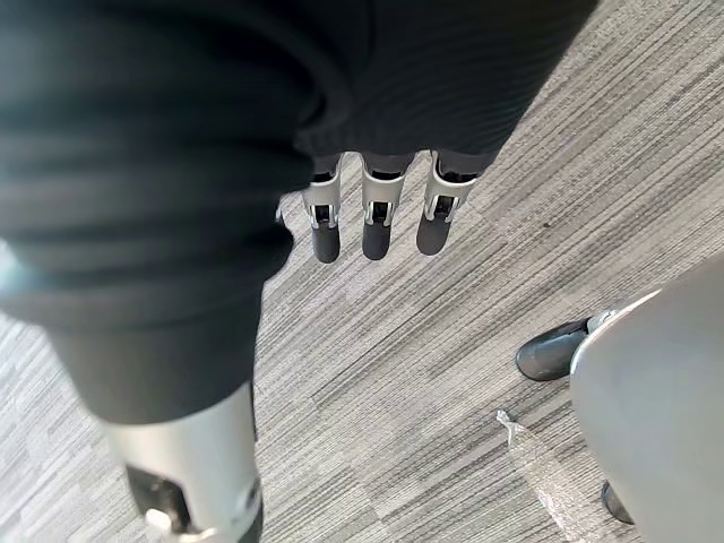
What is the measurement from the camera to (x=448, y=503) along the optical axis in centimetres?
56.8

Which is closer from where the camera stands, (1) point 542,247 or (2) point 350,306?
(1) point 542,247

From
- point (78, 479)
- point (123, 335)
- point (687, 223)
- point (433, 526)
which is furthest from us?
point (78, 479)

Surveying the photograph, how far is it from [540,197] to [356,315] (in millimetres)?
360

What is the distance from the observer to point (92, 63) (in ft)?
0.115

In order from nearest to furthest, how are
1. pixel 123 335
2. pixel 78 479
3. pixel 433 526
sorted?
pixel 123 335 → pixel 433 526 → pixel 78 479

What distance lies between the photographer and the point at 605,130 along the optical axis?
0.503 m

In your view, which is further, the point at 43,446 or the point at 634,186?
the point at 43,446

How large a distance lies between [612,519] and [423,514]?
27.5 centimetres

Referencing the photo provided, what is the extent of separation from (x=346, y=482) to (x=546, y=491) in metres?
0.331

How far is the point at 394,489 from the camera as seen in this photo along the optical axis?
601mm

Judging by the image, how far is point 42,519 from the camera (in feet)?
3.076

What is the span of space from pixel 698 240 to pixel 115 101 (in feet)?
2.118

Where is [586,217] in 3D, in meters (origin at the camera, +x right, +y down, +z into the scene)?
(0.343, -0.100, 0.507)

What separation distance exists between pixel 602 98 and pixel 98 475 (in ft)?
4.360

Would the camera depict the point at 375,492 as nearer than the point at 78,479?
Yes

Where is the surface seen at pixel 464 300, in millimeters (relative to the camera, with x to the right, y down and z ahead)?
(184, 25, 574)

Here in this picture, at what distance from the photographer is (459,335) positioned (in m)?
0.578

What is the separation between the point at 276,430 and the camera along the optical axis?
69.3 cm

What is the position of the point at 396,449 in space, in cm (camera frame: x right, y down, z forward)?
(7.4, 29.1, 60.5)

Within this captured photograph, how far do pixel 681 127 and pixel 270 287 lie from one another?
71.6 centimetres

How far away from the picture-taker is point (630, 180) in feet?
1.602

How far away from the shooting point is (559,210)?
52.0cm
